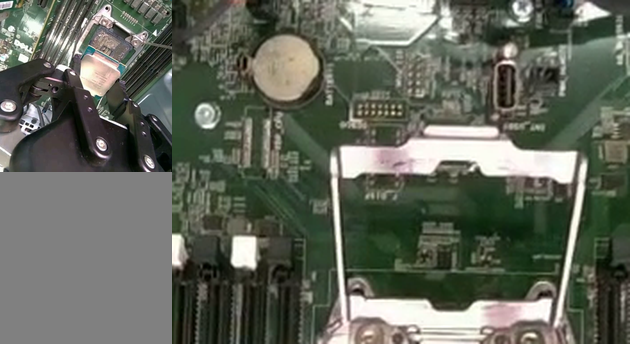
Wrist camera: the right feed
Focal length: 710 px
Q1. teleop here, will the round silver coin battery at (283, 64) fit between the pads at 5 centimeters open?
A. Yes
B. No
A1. A

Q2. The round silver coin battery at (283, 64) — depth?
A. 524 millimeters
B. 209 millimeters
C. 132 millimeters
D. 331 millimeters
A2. B

